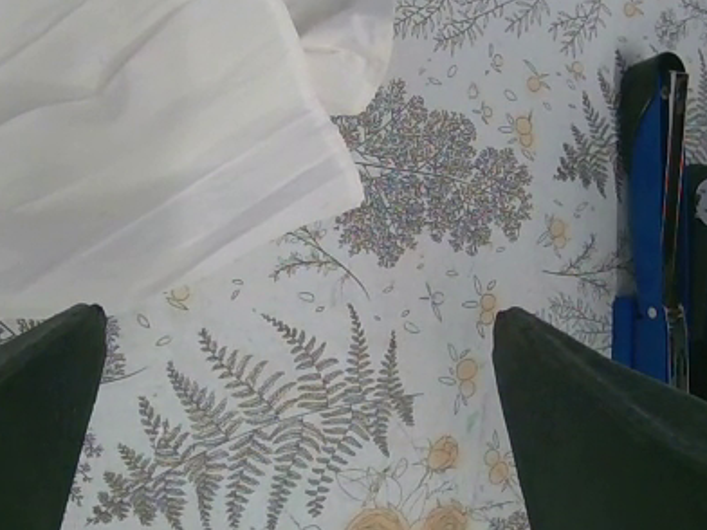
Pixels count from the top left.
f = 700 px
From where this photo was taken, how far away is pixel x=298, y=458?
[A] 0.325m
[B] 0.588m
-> [A] 0.325m
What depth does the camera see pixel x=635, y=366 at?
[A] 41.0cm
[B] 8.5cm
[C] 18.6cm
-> [A] 41.0cm
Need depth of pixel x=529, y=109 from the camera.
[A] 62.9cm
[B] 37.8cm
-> [B] 37.8cm
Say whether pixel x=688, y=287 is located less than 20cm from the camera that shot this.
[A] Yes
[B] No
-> [B] No
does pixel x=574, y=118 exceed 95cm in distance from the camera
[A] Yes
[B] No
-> [B] No
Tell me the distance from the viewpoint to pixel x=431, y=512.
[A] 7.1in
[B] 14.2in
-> [B] 14.2in
